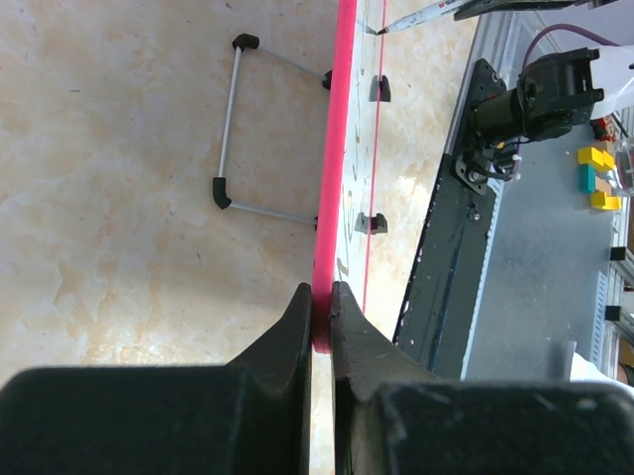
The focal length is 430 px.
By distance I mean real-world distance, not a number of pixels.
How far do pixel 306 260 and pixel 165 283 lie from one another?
0.428 feet

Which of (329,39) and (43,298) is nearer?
(43,298)

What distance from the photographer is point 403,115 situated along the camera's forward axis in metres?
0.504

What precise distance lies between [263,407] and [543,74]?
1.775 feet

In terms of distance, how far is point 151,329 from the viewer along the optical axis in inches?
12.26

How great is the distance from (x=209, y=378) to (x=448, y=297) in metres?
0.514

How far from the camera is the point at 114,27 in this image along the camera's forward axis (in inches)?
12.45

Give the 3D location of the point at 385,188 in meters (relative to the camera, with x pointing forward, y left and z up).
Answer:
(0.473, -0.076, 0.054)

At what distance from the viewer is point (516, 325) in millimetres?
602

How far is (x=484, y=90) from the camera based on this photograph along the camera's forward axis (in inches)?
23.77

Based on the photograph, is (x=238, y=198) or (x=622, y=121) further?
(x=622, y=121)

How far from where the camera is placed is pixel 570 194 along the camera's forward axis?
752 mm

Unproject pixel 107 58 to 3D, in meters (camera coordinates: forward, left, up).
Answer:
(0.311, 0.152, 0.130)

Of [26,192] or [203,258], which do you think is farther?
[203,258]

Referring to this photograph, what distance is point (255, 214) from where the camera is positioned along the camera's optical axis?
37.2cm

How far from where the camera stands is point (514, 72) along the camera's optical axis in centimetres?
67.7

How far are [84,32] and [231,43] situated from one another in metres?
0.117
